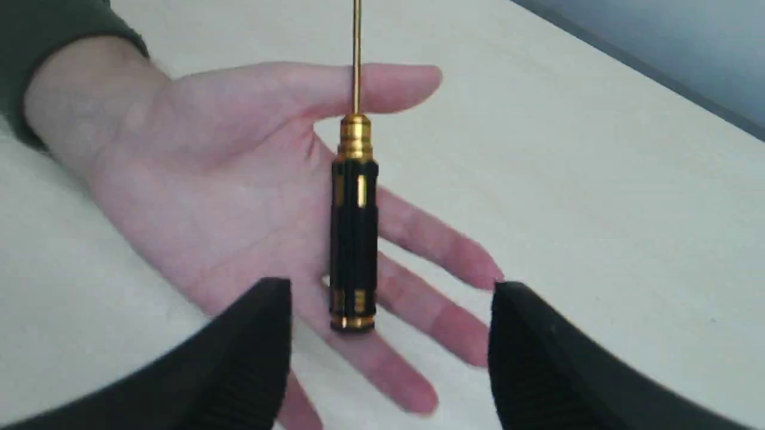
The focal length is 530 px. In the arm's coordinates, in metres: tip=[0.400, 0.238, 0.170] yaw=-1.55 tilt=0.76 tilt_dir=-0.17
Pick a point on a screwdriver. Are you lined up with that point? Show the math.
Screwdriver: at (354, 239)
Spot straight below the gripper: (348, 352)
Offset right in the image ≈ -0.003 m
Offset up in the image ≈ 0.037 m
Image right, in the arm's axes = (cos(yaw), sin(yaw)) = (cos(-1.55), sin(-1.55)) = (0.021, -1.000)
Image up, in the arm's axes = (-sin(yaw), cos(yaw)) = (1.000, 0.021)
Move = offset right · image right + offset up · image up = -0.003 · (0.021, -1.000) + 0.037 · (1.000, 0.021) = (0.037, 0.004) m
Target = tip + move = (0.400, 0.238) + (0.037, 0.004) = (0.437, 0.242) m
Length of the move = √(0.037² + 0.004²) = 0.037 m
Lined up (within 0.02 m)? 0.037 ≥ 0.02, so no
